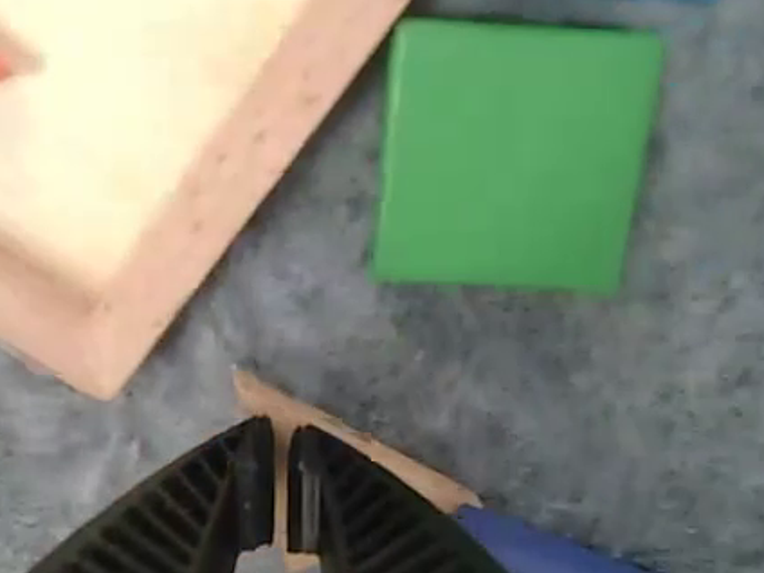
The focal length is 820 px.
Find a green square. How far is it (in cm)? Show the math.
Pixel: (519, 127)
Endpoints: (507, 285), (530, 25)
Apparent size = √((530 − 507)² + (285 − 25)²) = 261 px
True size ≈ 3.5 cm
Distance = focal length × true size / apparent size = 820 × 3.5 / 261 = 11.0 cm
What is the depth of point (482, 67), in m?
0.108
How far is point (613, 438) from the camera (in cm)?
13.9
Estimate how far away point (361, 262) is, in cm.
12.7
